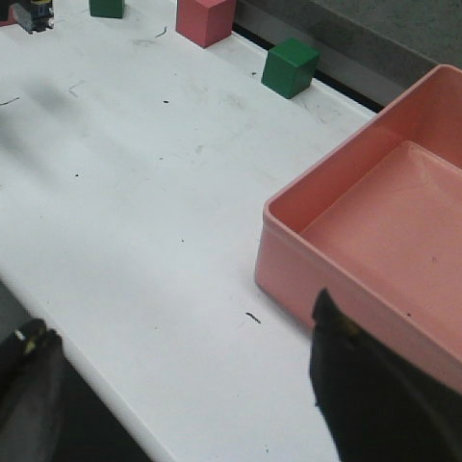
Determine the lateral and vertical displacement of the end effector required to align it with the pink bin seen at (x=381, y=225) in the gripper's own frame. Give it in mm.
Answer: Right by 208mm and down by 107mm
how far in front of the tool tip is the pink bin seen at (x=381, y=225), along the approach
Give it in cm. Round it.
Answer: 36cm
